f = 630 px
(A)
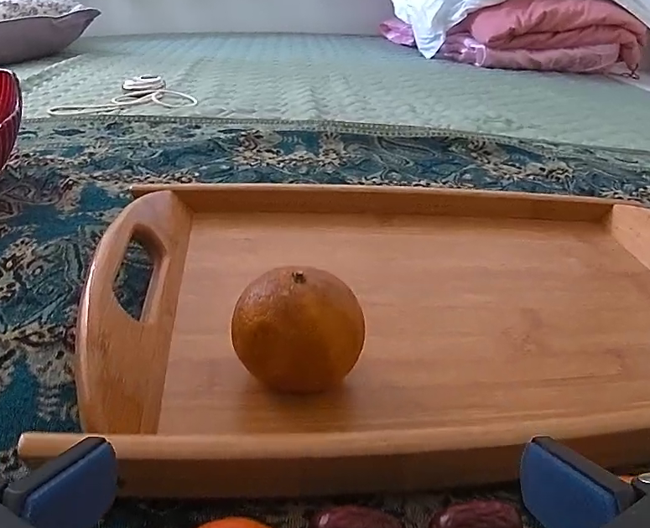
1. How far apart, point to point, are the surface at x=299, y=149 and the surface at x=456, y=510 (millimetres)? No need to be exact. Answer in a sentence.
The direct distance between the surface at x=299, y=149 and the surface at x=456, y=510 works out to 448 mm.
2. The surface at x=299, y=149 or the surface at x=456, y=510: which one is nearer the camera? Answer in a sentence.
Of the surface at x=299, y=149 and the surface at x=456, y=510, the one in front from the camera's view is the surface at x=456, y=510.
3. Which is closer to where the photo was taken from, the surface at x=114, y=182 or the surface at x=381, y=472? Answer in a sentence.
Comparing the surface at x=114, y=182 with the surface at x=381, y=472, the nearer to the camera is the surface at x=381, y=472.
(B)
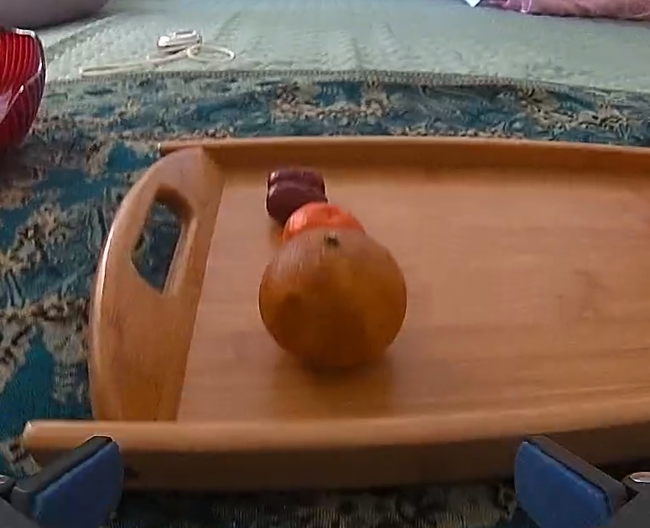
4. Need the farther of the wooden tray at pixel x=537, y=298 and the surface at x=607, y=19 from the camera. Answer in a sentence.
Given the wooden tray at pixel x=537, y=298 and the surface at x=607, y=19, the farther one from the lens is the surface at x=607, y=19.
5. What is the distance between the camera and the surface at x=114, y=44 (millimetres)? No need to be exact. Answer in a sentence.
The surface at x=114, y=44 appears at a camera distance of 917 mm.
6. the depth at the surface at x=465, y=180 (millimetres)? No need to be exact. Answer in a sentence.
Looking through the camera, the surface at x=465, y=180 is about 382 mm away.
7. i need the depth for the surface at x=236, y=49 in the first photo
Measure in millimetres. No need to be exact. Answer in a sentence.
From the lens, the surface at x=236, y=49 in the first photo is about 1344 mm away.
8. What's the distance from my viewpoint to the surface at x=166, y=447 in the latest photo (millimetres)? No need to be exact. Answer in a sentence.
From the lens, the surface at x=166, y=447 in the latest photo is about 172 mm away.
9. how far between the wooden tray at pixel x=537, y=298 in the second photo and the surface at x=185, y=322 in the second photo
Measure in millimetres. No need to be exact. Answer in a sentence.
The segment joining the wooden tray at pixel x=537, y=298 in the second photo and the surface at x=185, y=322 in the second photo has a length of 153 mm.
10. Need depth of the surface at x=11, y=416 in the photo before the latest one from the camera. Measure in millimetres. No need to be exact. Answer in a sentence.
The estimated depth of the surface at x=11, y=416 in the photo before the latest one from the camera is 227 mm.
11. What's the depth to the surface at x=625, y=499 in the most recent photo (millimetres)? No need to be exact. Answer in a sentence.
Measured from the camera, the surface at x=625, y=499 in the most recent photo is 93 mm away.
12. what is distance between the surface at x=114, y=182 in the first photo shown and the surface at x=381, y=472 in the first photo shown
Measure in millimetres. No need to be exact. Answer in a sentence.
The surface at x=114, y=182 in the first photo shown and the surface at x=381, y=472 in the first photo shown sit about 361 mm from each other.
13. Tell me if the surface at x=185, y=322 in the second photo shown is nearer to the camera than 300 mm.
Yes
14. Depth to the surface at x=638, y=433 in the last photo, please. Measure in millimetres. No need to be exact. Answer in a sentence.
The surface at x=638, y=433 in the last photo sits 181 mm from the camera.
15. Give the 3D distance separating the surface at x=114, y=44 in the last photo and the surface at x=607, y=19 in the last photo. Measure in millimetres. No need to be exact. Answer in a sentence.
The real-world distance between the surface at x=114, y=44 in the last photo and the surface at x=607, y=19 in the last photo is approximately 1045 mm.
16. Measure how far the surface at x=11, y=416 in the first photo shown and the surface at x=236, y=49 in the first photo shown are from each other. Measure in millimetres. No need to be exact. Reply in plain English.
Straight-line distance, the surface at x=11, y=416 in the first photo shown to the surface at x=236, y=49 in the first photo shown: 1244 mm.
